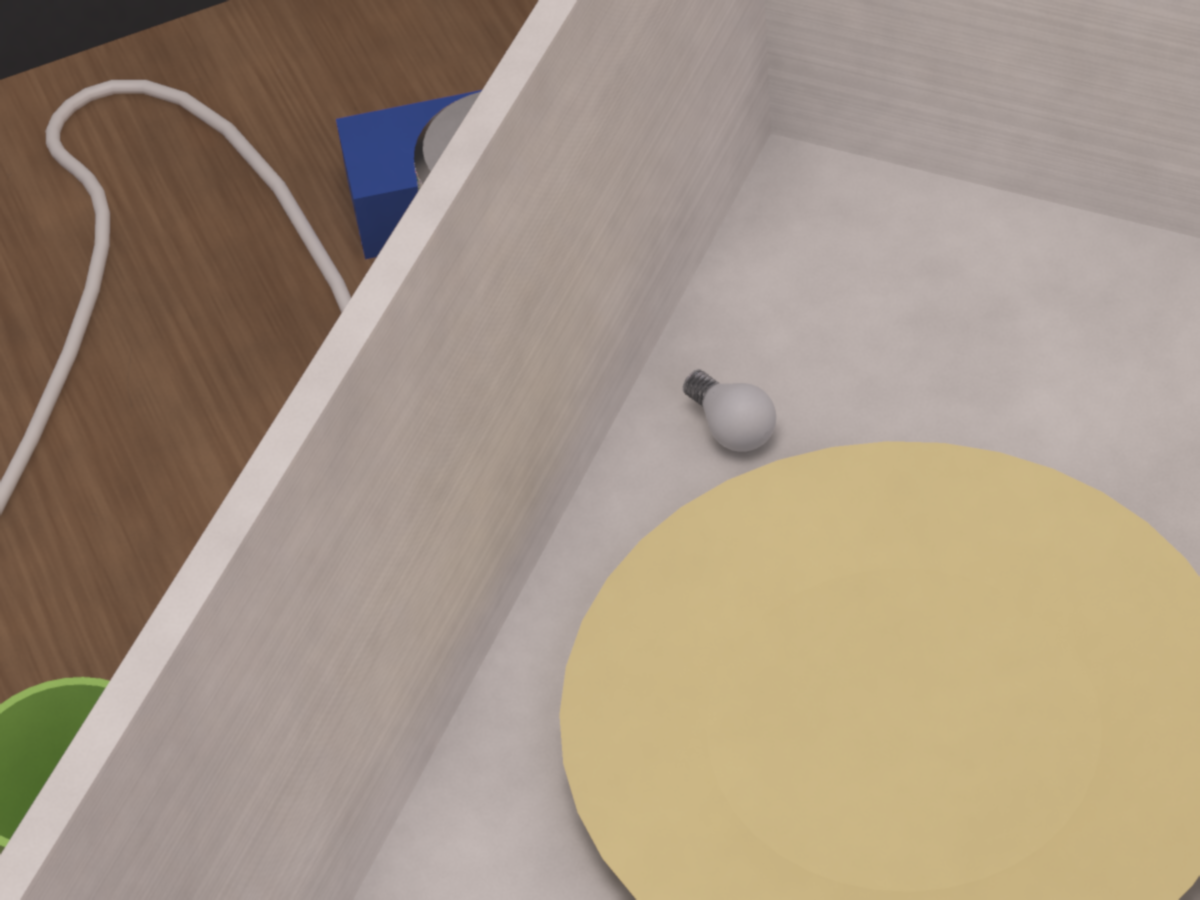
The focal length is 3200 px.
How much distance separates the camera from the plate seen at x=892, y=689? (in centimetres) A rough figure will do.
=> 117
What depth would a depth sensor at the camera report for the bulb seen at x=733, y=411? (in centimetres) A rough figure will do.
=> 123
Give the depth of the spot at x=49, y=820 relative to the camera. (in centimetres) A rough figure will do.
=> 90
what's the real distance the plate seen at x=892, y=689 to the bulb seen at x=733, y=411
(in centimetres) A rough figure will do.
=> 13
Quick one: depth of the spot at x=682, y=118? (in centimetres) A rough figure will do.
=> 125
